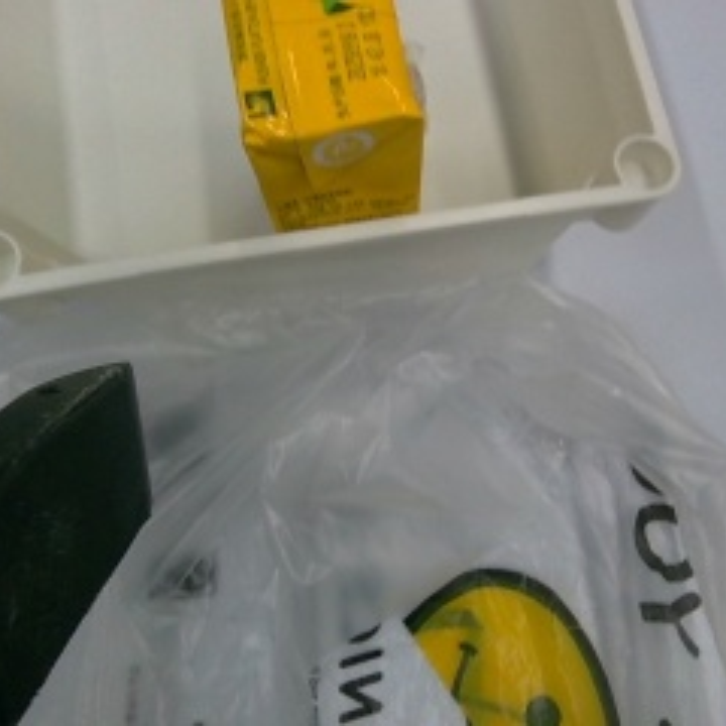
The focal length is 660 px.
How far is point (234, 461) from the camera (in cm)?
20.7
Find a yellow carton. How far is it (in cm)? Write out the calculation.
Location: (331, 113)
Endpoints: (242, 118), (413, 93)
Size in the image = sqrt((413 - 242)^2 + (118 - 93)^2) = 173 px
Real size: about 3.7 cm
Distance from the camera = focal length * real size / size in the image = 660 * 3.7 / 173 = 14.1 cm
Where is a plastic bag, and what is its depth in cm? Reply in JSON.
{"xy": [443, 479], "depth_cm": 22.8}
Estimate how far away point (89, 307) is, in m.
0.168
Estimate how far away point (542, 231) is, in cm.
18.3
